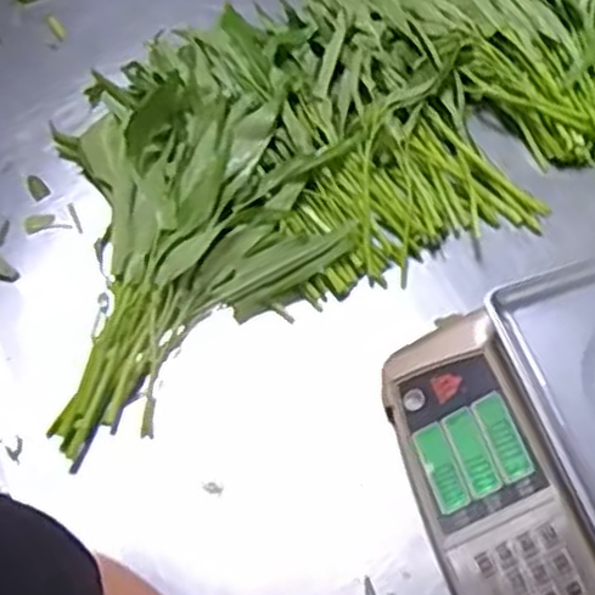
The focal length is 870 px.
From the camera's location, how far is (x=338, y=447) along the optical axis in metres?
0.741

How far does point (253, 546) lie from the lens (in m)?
0.708

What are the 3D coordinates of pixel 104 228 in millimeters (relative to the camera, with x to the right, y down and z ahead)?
(-179, -66, 820)

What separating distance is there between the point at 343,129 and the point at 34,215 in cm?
30.3

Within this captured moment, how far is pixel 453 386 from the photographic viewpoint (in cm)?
69.6

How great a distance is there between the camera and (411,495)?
713mm

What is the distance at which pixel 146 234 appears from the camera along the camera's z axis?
30.32 inches

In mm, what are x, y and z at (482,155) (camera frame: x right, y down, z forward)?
(183, -140, 841)

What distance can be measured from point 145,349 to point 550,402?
337 mm

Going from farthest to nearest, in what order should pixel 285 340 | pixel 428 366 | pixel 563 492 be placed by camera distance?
pixel 285 340, pixel 428 366, pixel 563 492

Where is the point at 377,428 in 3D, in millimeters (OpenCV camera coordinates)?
(68, 109, 743)

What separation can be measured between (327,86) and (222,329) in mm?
252

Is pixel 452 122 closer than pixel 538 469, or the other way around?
pixel 538 469

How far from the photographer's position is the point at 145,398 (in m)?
0.755

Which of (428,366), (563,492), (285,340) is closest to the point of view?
(563,492)

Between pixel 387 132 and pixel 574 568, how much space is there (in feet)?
1.338

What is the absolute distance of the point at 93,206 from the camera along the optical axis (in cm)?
83.1

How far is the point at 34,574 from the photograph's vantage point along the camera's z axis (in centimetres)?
41.7

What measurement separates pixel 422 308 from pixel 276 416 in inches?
6.39

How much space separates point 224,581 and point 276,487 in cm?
7.9

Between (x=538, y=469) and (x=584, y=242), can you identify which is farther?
(x=584, y=242)

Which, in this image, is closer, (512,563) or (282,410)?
(512,563)

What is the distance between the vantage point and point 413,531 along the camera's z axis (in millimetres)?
699
